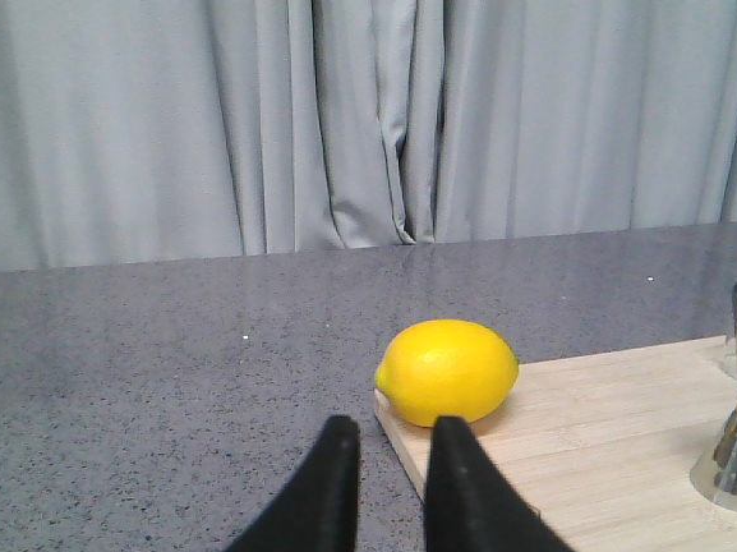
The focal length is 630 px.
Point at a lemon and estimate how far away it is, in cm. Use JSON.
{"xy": [445, 367], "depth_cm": 35.9}
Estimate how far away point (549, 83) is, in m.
0.779
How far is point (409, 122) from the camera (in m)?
0.707
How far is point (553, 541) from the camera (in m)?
0.076
